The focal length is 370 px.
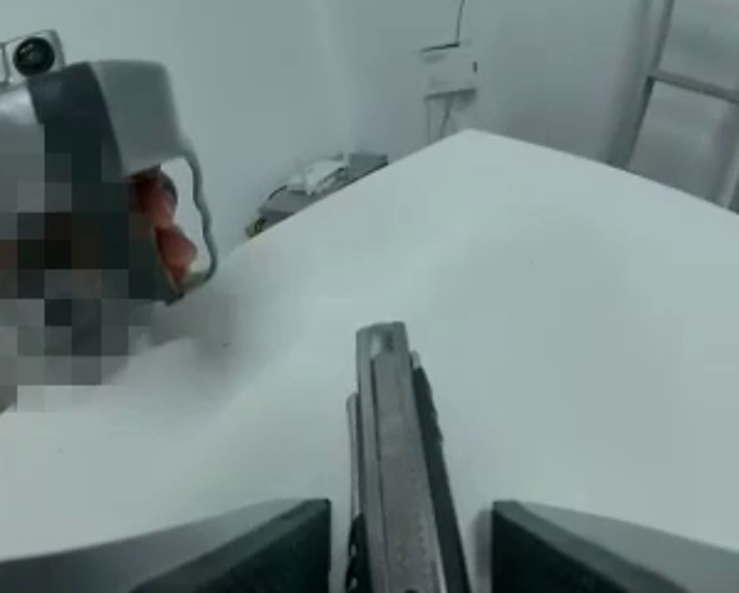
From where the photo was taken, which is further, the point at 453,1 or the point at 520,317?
the point at 453,1

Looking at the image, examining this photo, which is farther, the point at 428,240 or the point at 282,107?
the point at 282,107

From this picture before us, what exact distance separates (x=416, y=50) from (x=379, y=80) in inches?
8.18

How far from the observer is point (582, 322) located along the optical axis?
15.7 centimetres

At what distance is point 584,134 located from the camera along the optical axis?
1.400 meters

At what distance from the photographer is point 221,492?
0.124m

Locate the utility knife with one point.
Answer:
(389, 433)

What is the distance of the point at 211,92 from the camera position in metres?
0.980

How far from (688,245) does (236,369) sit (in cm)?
26.5

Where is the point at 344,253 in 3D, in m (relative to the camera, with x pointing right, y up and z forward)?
(-0.015, 0.026, 0.221)

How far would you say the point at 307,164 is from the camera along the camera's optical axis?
4.151ft

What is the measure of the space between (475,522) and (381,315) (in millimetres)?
101

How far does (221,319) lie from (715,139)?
1701 millimetres

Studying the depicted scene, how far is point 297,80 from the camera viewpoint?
1143mm

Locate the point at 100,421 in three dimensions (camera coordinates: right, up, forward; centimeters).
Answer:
(-13.2, -5.9, 15.6)

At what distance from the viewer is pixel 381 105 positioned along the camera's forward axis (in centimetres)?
134.5

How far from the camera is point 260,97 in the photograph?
3.559 feet
